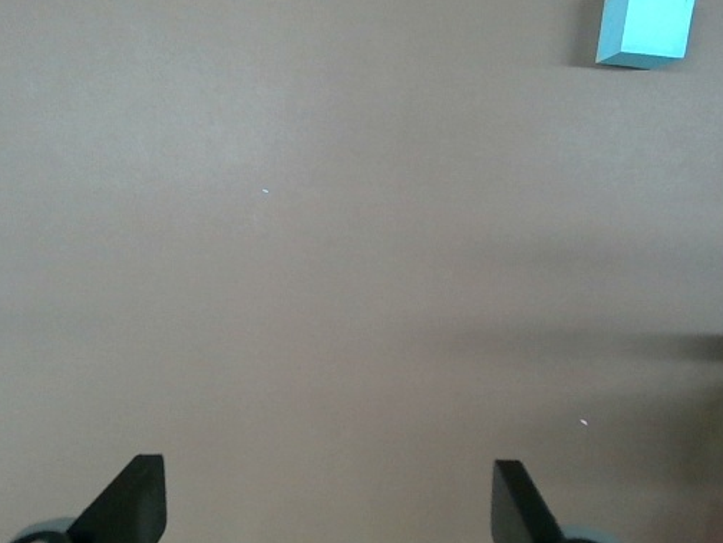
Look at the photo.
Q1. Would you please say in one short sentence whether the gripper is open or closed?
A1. The gripper is open.

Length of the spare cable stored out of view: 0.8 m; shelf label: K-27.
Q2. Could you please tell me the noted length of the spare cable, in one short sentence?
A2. The spare cable is noted as 0.8 m long.

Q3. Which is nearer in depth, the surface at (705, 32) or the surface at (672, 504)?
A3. the surface at (705, 32)

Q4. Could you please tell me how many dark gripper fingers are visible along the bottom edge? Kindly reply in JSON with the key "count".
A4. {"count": 2}

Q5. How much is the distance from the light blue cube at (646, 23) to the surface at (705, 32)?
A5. 108 millimeters

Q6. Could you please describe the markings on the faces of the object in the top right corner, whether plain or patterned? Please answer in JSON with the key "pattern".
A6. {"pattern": "plain"}

